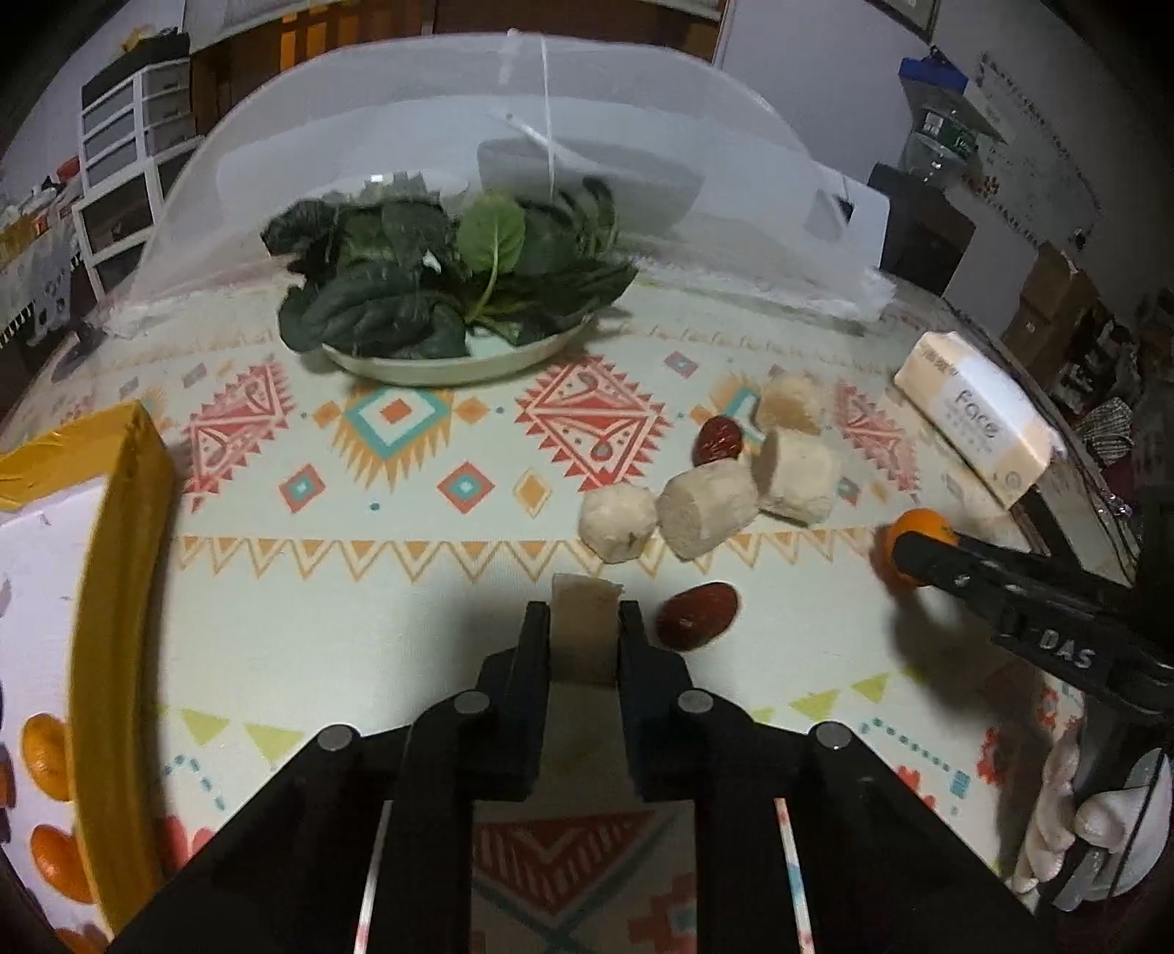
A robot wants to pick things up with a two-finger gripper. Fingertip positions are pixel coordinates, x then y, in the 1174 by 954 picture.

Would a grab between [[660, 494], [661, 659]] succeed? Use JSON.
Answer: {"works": false, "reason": "slips"}

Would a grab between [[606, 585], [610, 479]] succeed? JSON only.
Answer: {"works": true}

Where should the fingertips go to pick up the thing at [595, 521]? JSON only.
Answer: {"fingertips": [[603, 457], [619, 618]]}

